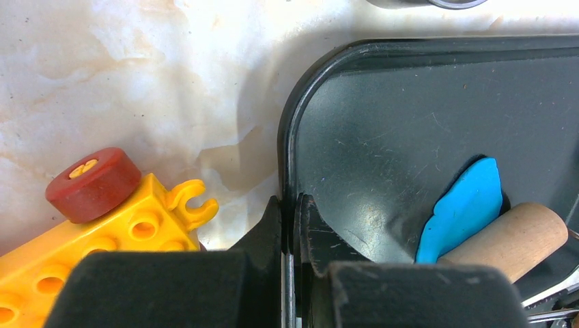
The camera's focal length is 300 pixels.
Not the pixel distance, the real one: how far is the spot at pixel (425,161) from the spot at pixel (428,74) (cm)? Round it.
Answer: approximately 5 centimeters
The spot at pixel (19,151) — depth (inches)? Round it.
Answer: approximately 4 inches
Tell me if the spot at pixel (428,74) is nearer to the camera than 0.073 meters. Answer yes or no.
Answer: no
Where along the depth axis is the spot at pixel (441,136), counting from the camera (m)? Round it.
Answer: approximately 0.18 meters
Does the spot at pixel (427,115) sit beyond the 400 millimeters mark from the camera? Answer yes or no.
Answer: no
